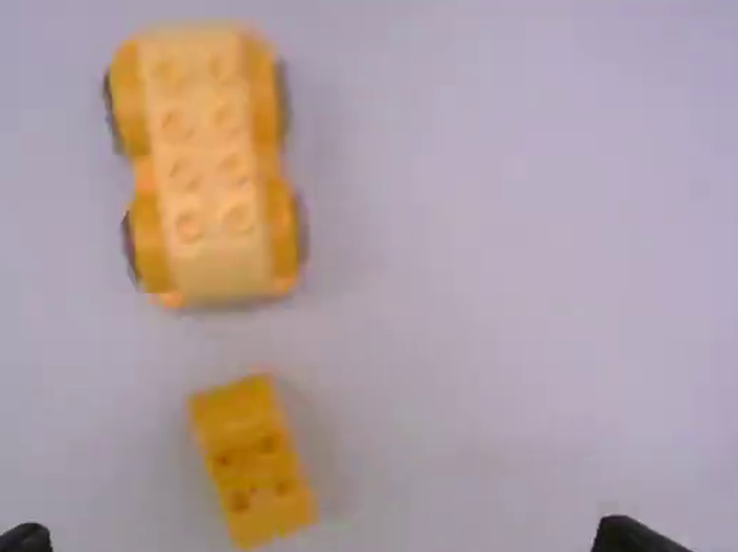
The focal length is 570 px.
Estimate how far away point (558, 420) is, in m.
0.240
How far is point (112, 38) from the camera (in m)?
0.213
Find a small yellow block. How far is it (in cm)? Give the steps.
Pixel: (251, 462)
Edges: (225, 386), (278, 536)
Span in pixels = sqrt((278 - 225)^2 + (536 - 386)^2) = 159 px
Real span ≈ 5.8 cm
Distance = focal length * real span / span in pixels = 570 * 5.8 / 159 = 20.8 cm
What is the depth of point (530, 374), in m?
0.238
